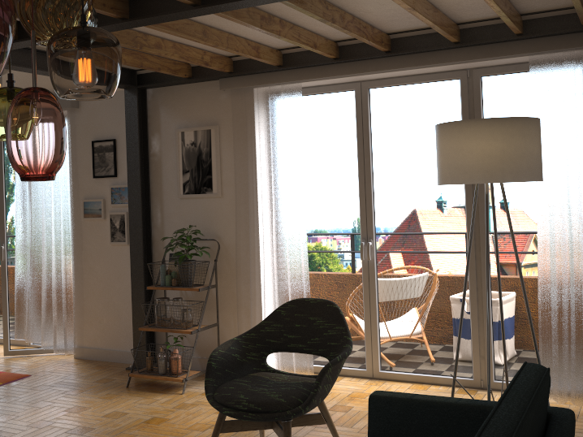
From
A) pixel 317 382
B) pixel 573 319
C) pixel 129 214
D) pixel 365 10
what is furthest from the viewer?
pixel 129 214

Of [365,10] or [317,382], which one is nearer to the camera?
[317,382]

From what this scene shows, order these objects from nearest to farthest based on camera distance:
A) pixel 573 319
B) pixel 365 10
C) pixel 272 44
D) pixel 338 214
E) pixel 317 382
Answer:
pixel 317 382, pixel 365 10, pixel 573 319, pixel 272 44, pixel 338 214

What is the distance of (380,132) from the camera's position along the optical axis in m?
5.41

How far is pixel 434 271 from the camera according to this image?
5.29 m

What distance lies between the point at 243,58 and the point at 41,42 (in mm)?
3573

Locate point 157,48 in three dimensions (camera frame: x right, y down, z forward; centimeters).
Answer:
(-88, -112, 466)

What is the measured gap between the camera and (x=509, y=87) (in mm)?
4990

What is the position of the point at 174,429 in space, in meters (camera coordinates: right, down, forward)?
(-0.72, 1.30, 4.48)

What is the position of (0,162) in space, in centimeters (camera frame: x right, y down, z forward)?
(-271, -52, 656)

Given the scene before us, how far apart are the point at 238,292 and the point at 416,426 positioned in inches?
114

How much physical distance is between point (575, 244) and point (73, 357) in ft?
14.4

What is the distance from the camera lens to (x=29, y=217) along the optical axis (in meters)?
6.54

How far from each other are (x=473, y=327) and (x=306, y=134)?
6.26 ft

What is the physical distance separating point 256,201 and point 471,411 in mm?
3054

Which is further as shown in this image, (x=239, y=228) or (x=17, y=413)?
(x=239, y=228)

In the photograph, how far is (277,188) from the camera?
547 cm

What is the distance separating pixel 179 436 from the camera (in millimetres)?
4347

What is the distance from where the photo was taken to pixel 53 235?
6501 millimetres

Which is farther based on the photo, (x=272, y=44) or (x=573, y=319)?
(x=272, y=44)

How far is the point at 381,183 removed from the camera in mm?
5429

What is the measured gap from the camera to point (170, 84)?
5.78 meters

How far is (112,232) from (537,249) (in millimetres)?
3478
